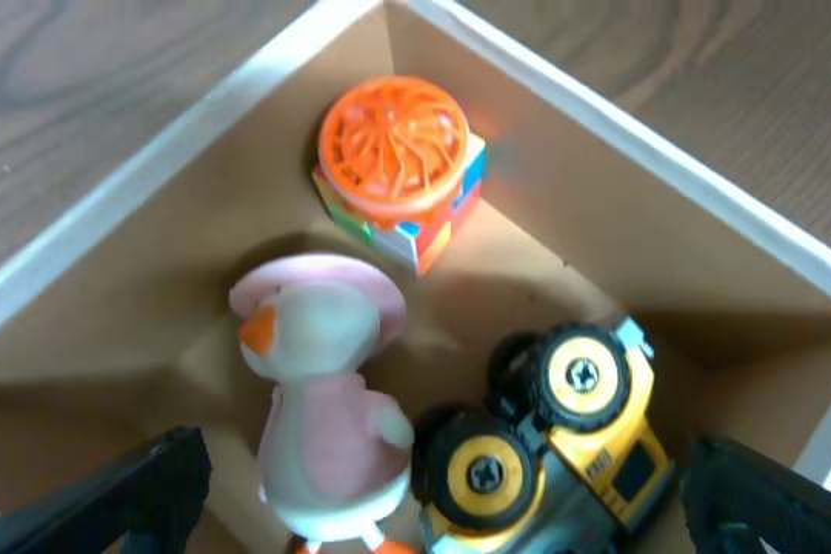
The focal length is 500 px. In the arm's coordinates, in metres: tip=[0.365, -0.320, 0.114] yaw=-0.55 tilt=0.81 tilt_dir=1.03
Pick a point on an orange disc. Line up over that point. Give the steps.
Orange disc: pixel (393, 137)
Where the gripper would land: (433, 456)
Error right in the picture ≈ -0.014 m
Error up in the picture ≈ 0.097 m
Picture right, in the arm's axes = (cos(yaw), sin(yaw)) = (cos(-0.55), sin(-0.55)) = (0.853, -0.523)
Picture up, in the arm's axes = (-sin(yaw), cos(yaw)) = (0.523, 0.853)
Move = error right * picture right + error up * picture up = -0.014 * (0.853, -0.523) + 0.097 * (0.523, 0.853) = (0.039, 0.090) m
Target = tip + move = (0.365, -0.320) + (0.039, 0.090) = (0.404, -0.230) m
Distance to move = sqrt(0.039^2 + 0.090^2) = 0.098 m
Lined up already (within 0.02 m)? 0.098 >= 0.02, so no
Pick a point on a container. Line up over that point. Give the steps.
Container: pixel (91, 356)
Where the gripper would land: (433, 456)
Error right in the picture ≈ -0.116 m
Error up in the picture ≈ 0.031 m
Picture right, in the arm's axes = (cos(yaw), sin(yaw)) = (cos(-0.55), sin(-0.55)) = (0.853, -0.523)
Picture up, in the arm's axes = (-sin(yaw), cos(yaw)) = (0.523, 0.853)
Move = error right * picture right + error up * picture up = -0.116 * (0.853, -0.523) + 0.031 * (0.523, 0.853) = (-0.083, 0.087) m
Target = tip + move = (0.365, -0.320) + (-0.083, 0.087) = (0.282, -0.233) m
Distance to move = sqrt((-0.083)^2 + 0.087^2) = 0.120 m
Lined up already (within 0.02 m)? 0.120 >= 0.02, so no
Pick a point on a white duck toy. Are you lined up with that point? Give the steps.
White duck toy: pixel (317, 300)
Where the gripper would land: (433, 456)
Error right in the picture ≈ -0.041 m
Error up in the picture ≈ 0.051 m
Picture right, in the arm's axes = (cos(yaw), sin(yaw)) = (cos(-0.55), sin(-0.55)) = (0.853, -0.523)
Picture up, in the arm's axes = (-sin(yaw), cos(yaw)) = (0.523, 0.853)
Move = error right * picture right + error up * picture up = -0.041 * (0.853, -0.523) + 0.051 * (0.523, 0.853) = (-0.008, 0.065) m
Target = tip + move = (0.365, -0.320) + (-0.008, 0.065) = (0.357, -0.255) m
Distance to move = sqrt((-0.008)^2 + 0.065^2) = 0.065 m
Lined up (within 0.02 m)? 0.065 >= 0.02, so no
